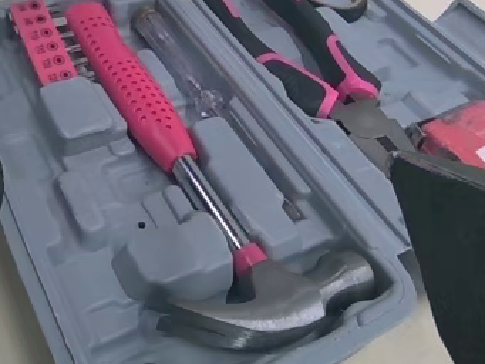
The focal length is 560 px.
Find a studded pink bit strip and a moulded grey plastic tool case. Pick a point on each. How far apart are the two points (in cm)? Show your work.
Studded pink bit strip: pixel (47, 40), depth ≈ 24.9 cm
Moulded grey plastic tool case: pixel (117, 196), depth ≈ 20.3 cm
Gap across the image ≈ 7.2 cm
Depth gap = 24.9 - 20.3 = 4.6 cm
Distance = √(gap across the image² + depth gap²) = √(7.2² + 4.6²) = 8.5 cm
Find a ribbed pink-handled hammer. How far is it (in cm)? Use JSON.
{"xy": [131, 91], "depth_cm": 23.2}
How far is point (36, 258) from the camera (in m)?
0.175
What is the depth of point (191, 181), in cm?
21.1
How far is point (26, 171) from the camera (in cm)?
20.3
